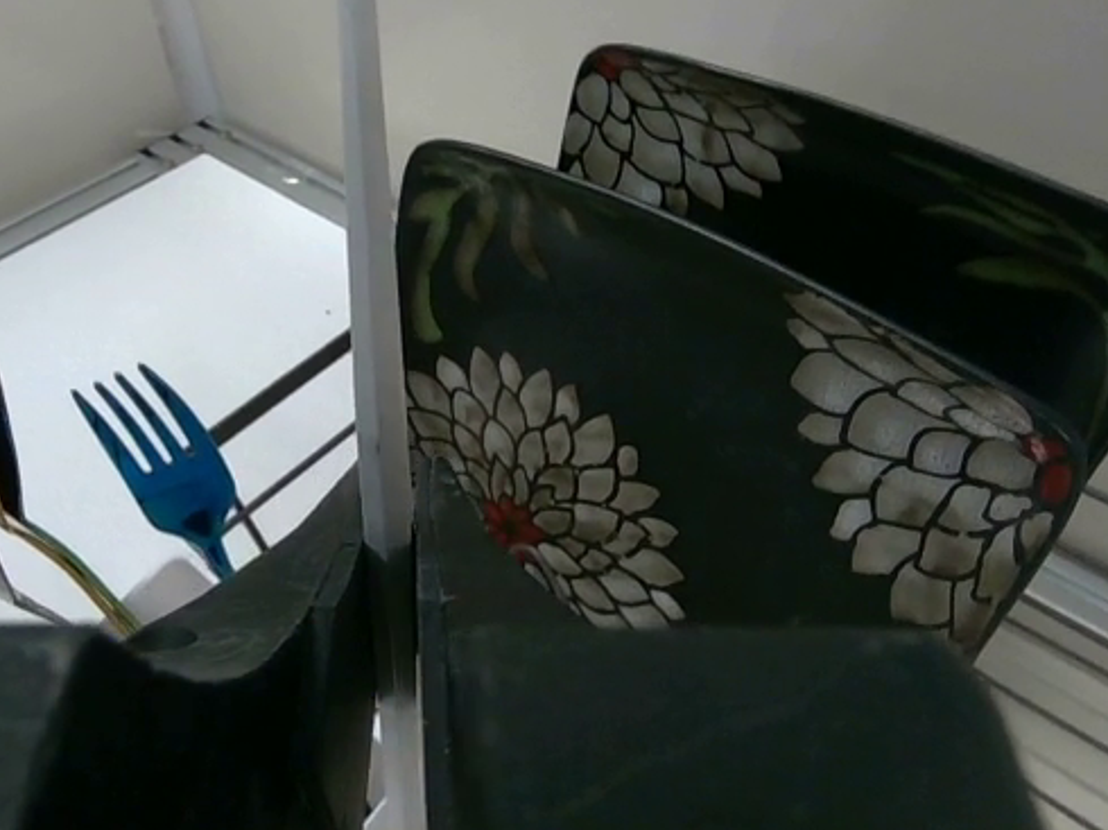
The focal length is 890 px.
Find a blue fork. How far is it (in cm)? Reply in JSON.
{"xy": [182, 489], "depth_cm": 22.3}
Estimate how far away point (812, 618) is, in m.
0.246
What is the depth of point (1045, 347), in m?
0.249
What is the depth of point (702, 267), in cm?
22.4
